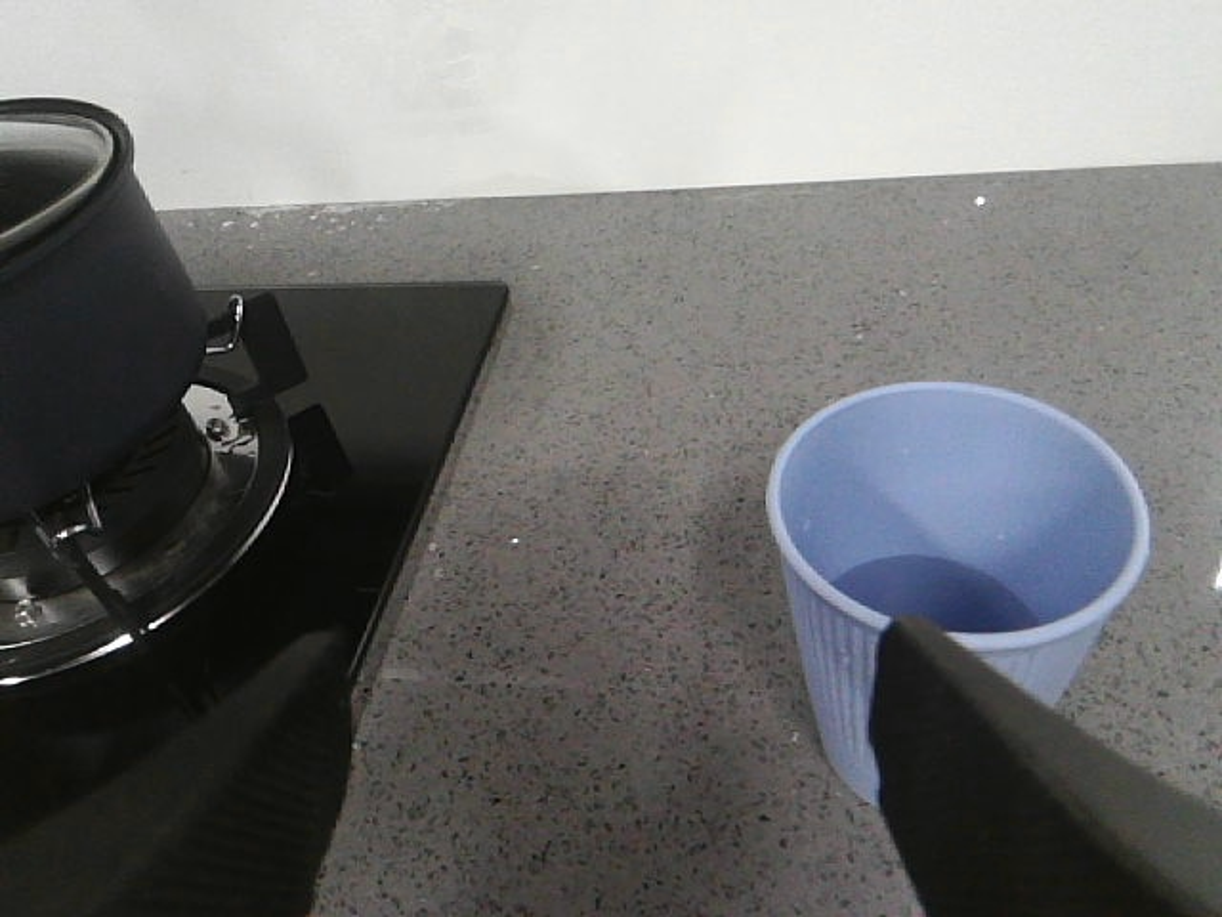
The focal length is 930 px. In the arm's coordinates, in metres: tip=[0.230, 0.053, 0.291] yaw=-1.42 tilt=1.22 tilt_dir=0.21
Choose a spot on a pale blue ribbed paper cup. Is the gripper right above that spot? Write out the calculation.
Pale blue ribbed paper cup: pixel (940, 476)
Where the gripper would land: below the picture
Error right in the picture: about 0.078 m
Error up in the picture: about 0.120 m
Picture right, in the arm's axes = (cos(yaw), sin(yaw)) = (cos(-1.42), sin(-1.42)) = (0.150, -0.989)
Picture up, in the arm's axes = (-sin(yaw), cos(yaw)) = (0.989, 0.150)
Move = error right * picture right + error up * picture up = 0.078 * (0.150, -0.989) + 0.120 * (0.989, 0.150) = (0.130, -0.059) m
New position = tip + move = (0.230, 0.053) + (0.130, -0.059) = (0.360, -0.006) m
Distance to move = sqrt(0.130^2 + (-0.059)^2) = 0.143 m
Lined up (within 0.02 m)? 0.143 >= 0.02, so no
